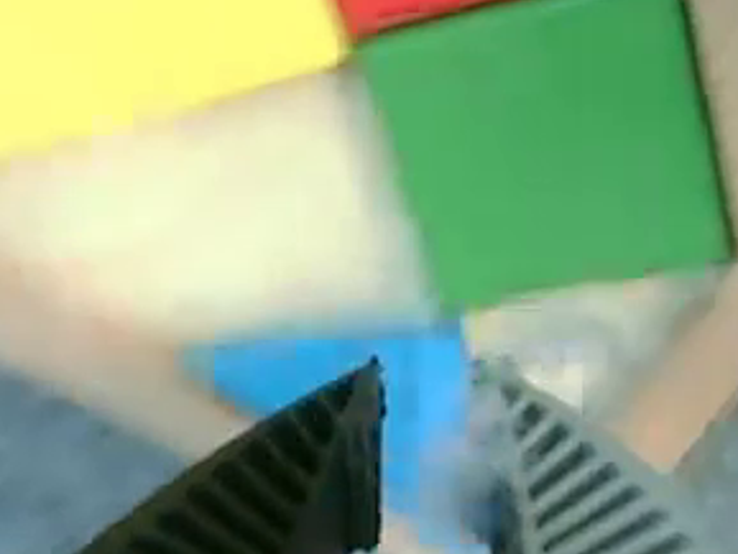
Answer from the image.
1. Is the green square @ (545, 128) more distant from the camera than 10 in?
No.
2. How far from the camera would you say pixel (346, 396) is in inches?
About 5.0 in from the camera.
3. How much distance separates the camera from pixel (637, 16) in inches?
Roughly 4.8 in.
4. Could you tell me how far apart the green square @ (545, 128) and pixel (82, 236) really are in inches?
Roughly 2.5 in.
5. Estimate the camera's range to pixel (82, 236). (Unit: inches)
Roughly 6.0 in from the viewpoint.
